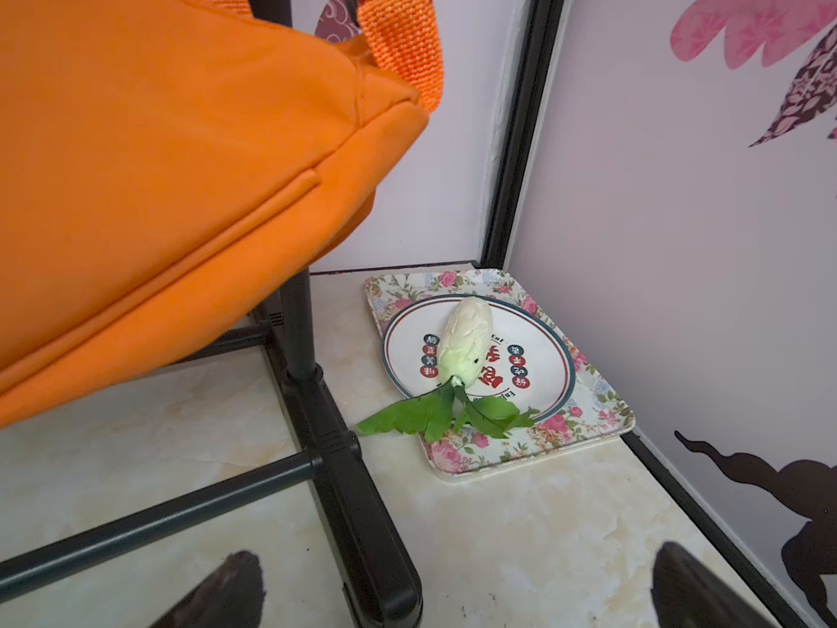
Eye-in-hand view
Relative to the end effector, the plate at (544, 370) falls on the right.
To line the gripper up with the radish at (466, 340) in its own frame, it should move 0.2 inches right and 3.4 inches down.
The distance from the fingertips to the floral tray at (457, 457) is 9.7 inches.
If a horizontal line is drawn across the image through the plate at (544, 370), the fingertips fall below it.
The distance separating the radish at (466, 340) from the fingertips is 12.0 inches.
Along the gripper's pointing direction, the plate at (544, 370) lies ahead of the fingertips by 12.7 inches.
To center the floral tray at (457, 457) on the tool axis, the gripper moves 0.1 inches left and 5.6 inches down.
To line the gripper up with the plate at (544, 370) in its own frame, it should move 3.7 inches right and 5.3 inches down.
